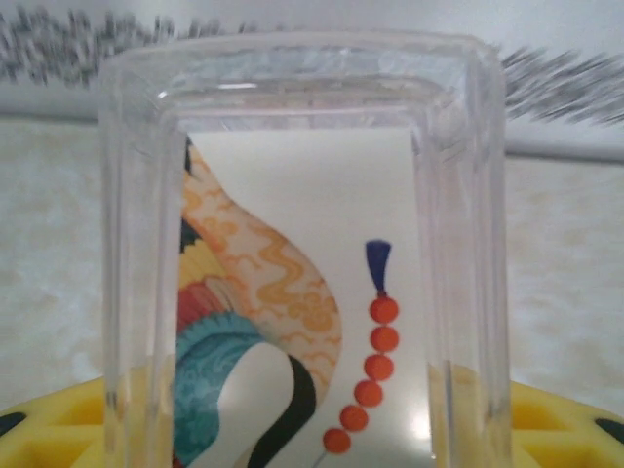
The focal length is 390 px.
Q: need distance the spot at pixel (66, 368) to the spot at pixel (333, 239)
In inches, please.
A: 11.4 inches
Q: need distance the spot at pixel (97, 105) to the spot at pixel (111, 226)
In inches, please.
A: 4.5 inches
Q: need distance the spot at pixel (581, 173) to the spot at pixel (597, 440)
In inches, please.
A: 15.8 inches
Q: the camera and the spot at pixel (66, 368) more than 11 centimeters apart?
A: Yes
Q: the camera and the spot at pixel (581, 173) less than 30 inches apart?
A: Yes
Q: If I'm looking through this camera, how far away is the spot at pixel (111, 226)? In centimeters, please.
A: 32.9 centimeters
